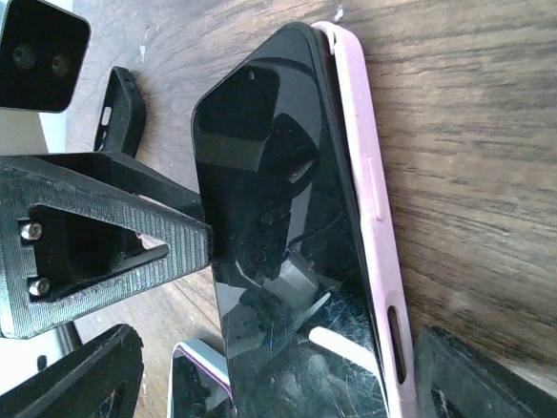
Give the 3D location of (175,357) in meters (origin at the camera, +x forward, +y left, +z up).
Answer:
(0.195, 0.055, -0.079)

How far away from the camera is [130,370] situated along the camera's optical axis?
0.287 ft

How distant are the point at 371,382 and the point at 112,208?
102 mm

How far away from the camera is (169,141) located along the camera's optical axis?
0.785 feet

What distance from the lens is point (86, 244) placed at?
156mm

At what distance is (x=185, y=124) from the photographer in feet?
0.725

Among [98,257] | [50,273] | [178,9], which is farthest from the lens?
[178,9]

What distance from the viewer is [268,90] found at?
4.73 inches

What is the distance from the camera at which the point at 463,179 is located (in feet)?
0.302

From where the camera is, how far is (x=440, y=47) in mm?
97

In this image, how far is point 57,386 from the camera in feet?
0.198

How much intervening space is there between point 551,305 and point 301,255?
2.37 inches

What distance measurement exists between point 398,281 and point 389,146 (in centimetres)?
3.9

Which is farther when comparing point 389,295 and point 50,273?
point 50,273

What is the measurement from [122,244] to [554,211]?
15.2 cm

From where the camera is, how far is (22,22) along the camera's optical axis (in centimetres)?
13.0

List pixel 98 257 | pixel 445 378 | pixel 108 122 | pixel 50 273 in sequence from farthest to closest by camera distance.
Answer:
pixel 108 122, pixel 98 257, pixel 50 273, pixel 445 378

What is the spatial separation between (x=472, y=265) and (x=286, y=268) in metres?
0.052

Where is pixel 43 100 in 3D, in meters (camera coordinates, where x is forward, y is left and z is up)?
(0.152, 0.098, 0.045)

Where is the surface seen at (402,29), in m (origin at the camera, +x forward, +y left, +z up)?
(0.106, -0.035, 0.051)

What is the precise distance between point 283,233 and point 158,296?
6.55 inches

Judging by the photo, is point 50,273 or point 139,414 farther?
point 139,414

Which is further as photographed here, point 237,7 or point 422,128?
point 237,7
